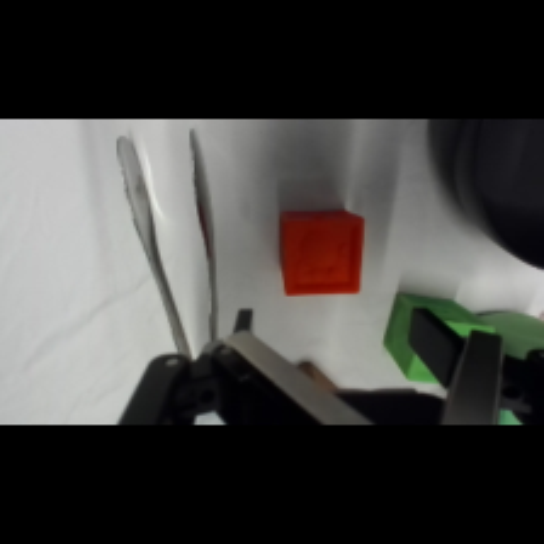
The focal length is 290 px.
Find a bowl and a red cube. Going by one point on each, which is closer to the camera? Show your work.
Bowl: at (491, 176), depth ≈ 24.2 cm
Red cube: at (321, 253), depth ≈ 21.0 cm
Comparison: 21.0 < 24.2
Closer to the camera: red cube
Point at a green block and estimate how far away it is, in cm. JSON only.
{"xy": [401, 336], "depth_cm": 25.6}
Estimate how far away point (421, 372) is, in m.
0.24
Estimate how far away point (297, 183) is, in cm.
24.1
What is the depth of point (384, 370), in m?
0.30
